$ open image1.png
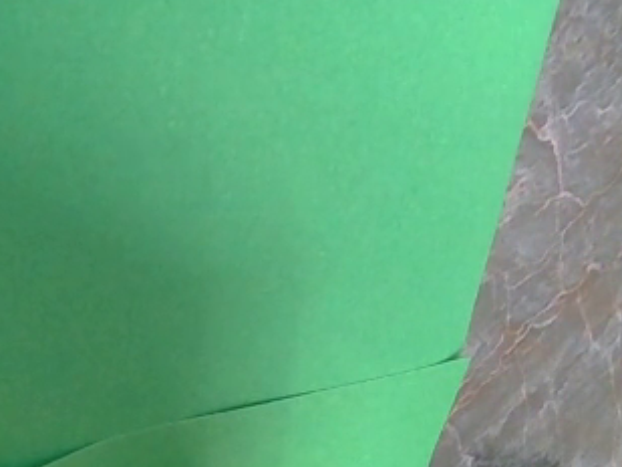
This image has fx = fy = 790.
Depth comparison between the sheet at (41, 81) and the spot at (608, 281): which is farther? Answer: The spot at (608, 281)
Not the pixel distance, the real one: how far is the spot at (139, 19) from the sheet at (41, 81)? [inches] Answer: 0.4 inches
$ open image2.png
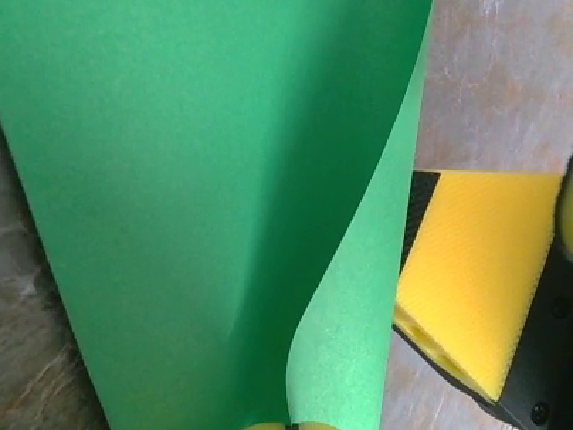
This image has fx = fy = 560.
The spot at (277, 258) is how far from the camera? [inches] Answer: 3.6 inches
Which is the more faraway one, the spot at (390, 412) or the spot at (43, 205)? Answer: The spot at (390, 412)
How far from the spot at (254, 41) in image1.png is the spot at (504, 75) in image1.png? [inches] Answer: 1.7 inches
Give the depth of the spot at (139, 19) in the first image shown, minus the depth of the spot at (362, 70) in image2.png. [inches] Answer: -1.2 inches
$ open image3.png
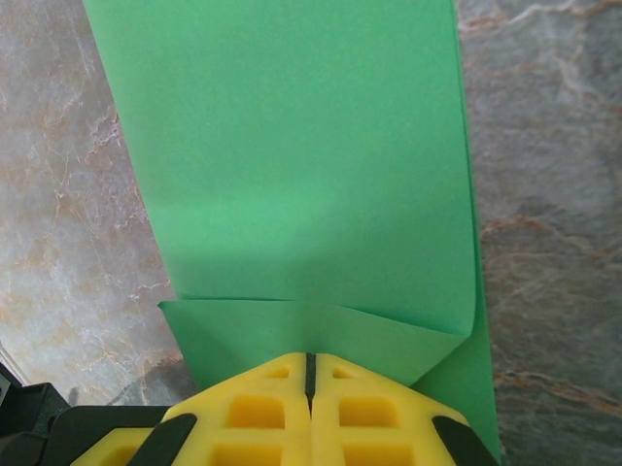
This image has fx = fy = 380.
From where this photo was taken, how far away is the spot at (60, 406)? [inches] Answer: 5.2 inches
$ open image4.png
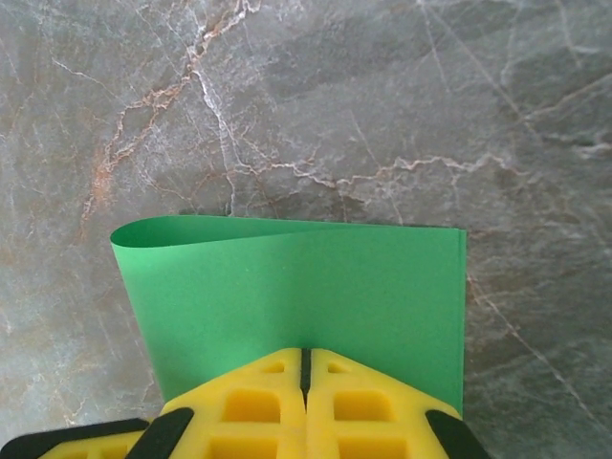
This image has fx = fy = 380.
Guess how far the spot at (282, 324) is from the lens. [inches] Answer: 3.7 inches
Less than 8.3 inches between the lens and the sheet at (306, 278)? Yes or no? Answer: Yes
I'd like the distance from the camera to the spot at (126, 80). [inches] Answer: 4.3 inches
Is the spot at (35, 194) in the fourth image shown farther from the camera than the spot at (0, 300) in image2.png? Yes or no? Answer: Yes
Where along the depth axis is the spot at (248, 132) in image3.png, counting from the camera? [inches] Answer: 3.3 inches
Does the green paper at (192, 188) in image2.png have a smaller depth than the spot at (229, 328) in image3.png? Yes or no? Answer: Yes
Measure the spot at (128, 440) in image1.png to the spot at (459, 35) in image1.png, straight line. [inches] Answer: 2.4 inches
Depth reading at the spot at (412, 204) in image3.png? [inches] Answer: 2.6 inches
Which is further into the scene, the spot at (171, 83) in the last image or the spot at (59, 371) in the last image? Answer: The spot at (59, 371) in the last image
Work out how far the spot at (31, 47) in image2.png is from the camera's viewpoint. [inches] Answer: 2.2 inches
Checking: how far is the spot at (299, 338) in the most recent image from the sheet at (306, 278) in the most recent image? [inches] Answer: 0.6 inches
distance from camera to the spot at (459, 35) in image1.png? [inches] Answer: 3.8 inches
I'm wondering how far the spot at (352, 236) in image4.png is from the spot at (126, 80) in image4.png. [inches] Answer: 3.3 inches
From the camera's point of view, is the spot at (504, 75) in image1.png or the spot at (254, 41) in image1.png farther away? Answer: The spot at (504, 75) in image1.png
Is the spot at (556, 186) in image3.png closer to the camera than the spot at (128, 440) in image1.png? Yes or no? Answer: Yes
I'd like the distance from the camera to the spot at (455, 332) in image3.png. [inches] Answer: 2.7 inches
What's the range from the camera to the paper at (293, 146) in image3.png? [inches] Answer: 3.0 inches
